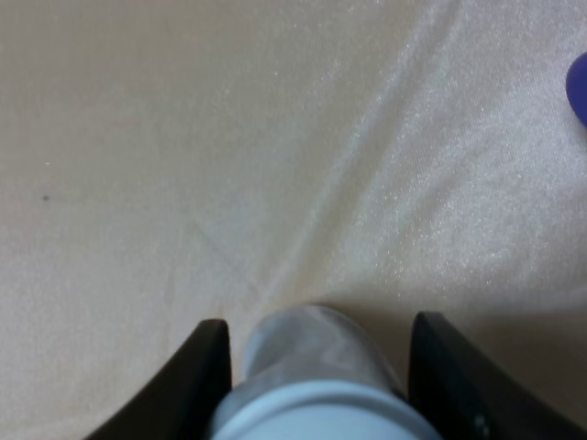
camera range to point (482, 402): 8.5 centimeters.
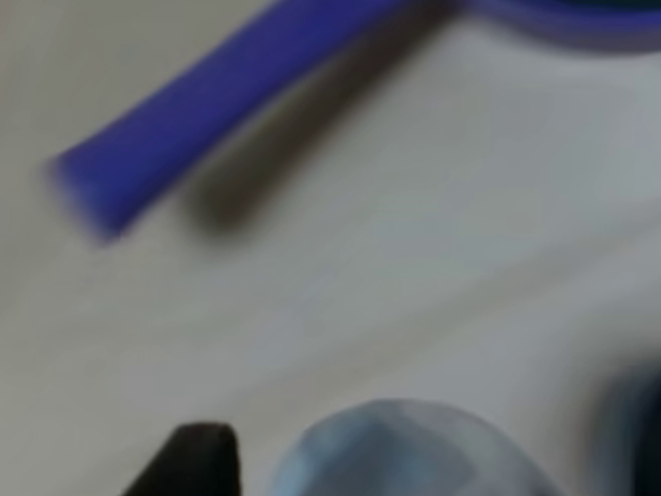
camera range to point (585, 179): 30.8 centimeters.
